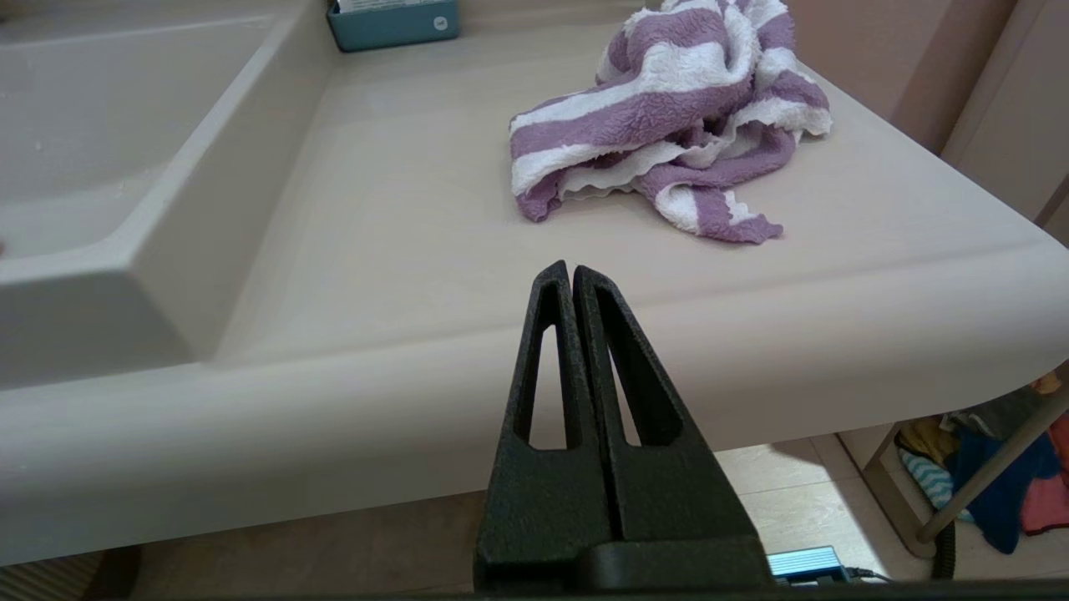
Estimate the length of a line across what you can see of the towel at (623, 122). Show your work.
Actual size ≈ 18.4 cm
Edge pixels: (510, 122), (833, 122)
Size in pixels = 833 − 510 = 323 px
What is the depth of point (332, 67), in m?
0.43
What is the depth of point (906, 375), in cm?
23.7
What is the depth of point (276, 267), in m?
0.27
